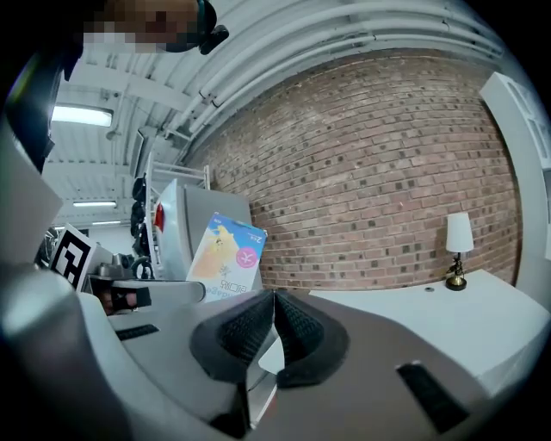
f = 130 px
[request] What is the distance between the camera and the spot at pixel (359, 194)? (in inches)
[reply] 26 in.
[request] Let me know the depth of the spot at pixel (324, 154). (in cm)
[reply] 74 cm.
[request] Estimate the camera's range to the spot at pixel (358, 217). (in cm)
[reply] 67 cm.
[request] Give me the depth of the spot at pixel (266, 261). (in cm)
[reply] 99 cm.
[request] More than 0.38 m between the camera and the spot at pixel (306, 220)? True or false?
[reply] True.
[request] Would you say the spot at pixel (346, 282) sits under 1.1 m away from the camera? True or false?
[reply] True.
